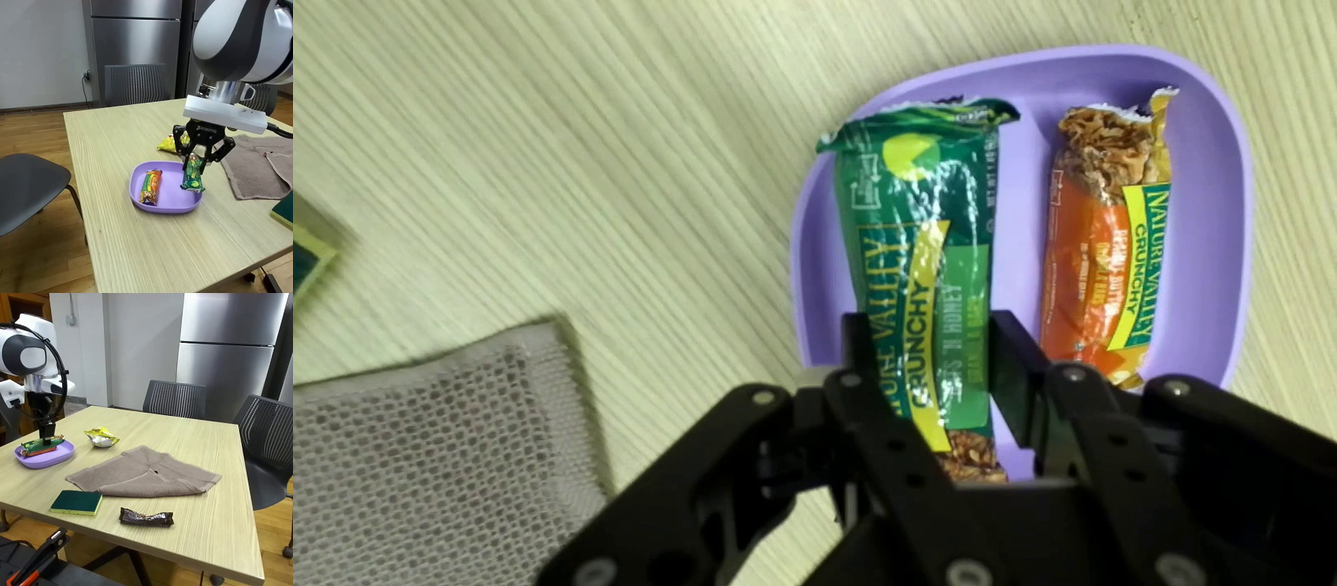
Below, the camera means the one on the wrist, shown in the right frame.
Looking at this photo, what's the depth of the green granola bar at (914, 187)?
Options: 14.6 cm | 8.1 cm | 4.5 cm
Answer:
14.6 cm
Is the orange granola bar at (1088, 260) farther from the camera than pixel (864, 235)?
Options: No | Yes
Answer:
Yes
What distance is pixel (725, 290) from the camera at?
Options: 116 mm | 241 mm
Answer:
241 mm
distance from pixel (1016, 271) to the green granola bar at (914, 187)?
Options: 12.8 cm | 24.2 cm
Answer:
12.8 cm
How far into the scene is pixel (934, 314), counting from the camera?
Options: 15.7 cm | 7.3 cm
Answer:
15.7 cm
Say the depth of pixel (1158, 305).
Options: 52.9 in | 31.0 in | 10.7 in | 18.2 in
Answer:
10.7 in
